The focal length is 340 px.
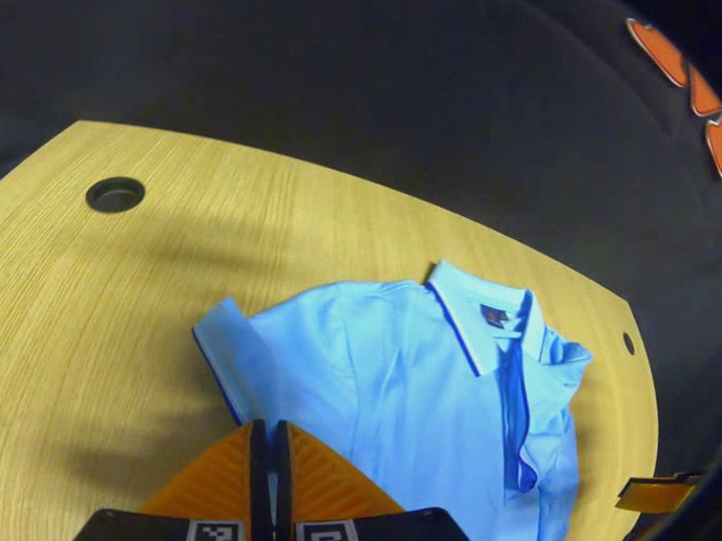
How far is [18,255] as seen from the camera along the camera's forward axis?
6.26 inches

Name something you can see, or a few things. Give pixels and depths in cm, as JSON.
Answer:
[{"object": "shirt", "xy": [429, 396], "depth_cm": 23.4}, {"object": "sleeve", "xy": [230, 349], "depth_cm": 17.0}]

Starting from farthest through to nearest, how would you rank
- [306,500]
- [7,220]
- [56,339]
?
[7,220]
[56,339]
[306,500]

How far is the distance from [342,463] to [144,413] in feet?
0.406

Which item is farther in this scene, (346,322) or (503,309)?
(503,309)

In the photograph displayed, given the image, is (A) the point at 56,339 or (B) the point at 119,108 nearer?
(A) the point at 56,339

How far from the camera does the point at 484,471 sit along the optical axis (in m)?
0.209

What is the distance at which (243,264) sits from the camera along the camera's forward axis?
25.5 cm

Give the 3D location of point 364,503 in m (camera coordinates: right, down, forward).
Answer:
(0.007, 0.080, 0.080)

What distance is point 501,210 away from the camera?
42.8 cm

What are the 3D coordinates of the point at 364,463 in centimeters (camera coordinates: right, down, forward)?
(1.1, 13.6, 18.0)

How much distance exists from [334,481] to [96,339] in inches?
6.95

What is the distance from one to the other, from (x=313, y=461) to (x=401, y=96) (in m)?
0.322

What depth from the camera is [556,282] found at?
1.559 feet

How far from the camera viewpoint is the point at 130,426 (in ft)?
0.447

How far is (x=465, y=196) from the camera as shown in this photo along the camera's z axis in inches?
16.18

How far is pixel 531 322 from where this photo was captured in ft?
1.103

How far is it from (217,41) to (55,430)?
364 mm
